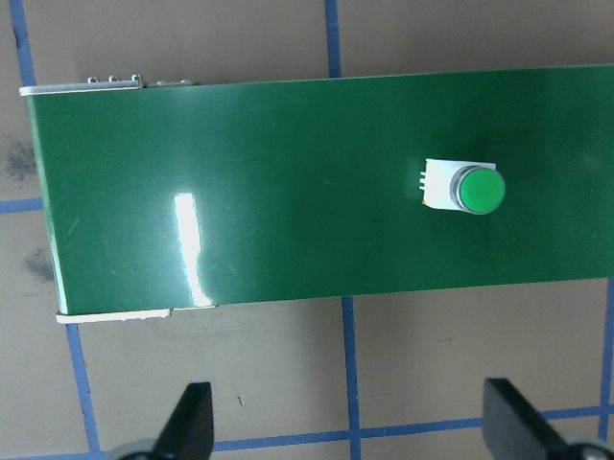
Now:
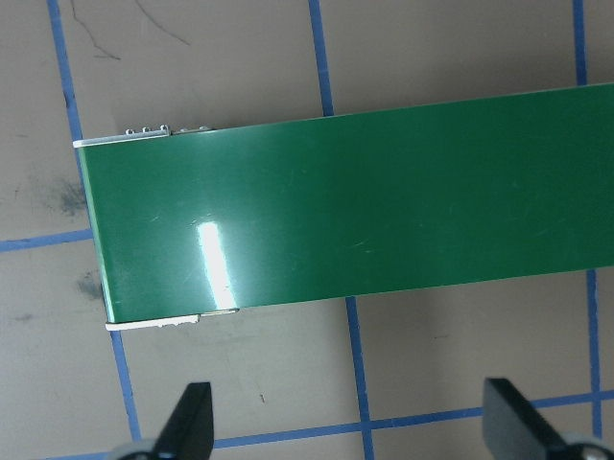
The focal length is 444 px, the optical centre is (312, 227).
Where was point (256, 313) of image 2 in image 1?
[238, 307]
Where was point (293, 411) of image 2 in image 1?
[274, 416]
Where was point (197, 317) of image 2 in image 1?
[168, 311]
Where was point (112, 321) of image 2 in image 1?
[65, 312]
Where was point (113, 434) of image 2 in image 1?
[66, 435]
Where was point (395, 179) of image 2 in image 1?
[415, 160]
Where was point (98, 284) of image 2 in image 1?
[50, 264]
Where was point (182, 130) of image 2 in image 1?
[159, 83]
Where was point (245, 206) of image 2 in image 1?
[232, 182]
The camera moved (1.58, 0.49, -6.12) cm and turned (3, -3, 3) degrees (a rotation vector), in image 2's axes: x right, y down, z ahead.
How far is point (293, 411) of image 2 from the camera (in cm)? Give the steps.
Same point in image 1: (274, 416)
Lens distortion: small
With the camera's turn undone = (274, 416) rotated by (-3, 3, -3) degrees = (307, 445)
Disparity in y = 445 - 411 = 34 px
Pixels from centre = 445 - 227 = 218 px
Depth = (focal length * move down - pixels from centre * move ahead) / disparity = (444 * 0.49 - 218 * (-6.12)) / 34 = (217.56 - (-1334.16)) / 34 = 1551.72 / 34 = 45.6 cm
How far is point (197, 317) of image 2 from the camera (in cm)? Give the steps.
Same point in image 1: (168, 311)
Lens distortion: small
With the camera's turn undone = (168, 311) rotated by (-3, 3, -3) degrees = (197, 341)
Disparity in y = 341 - 317 = 24 px
Pixels from centre = 341 - 227 = 114 px
Depth = (focal length * move down - pixels from centre * move ahead) / disparity = (444 * 0.49 - 114 * (-6.12)) / 24 = (217.56 - (-697.68)) / 24 = 915.24 / 24 = 38.1 cm
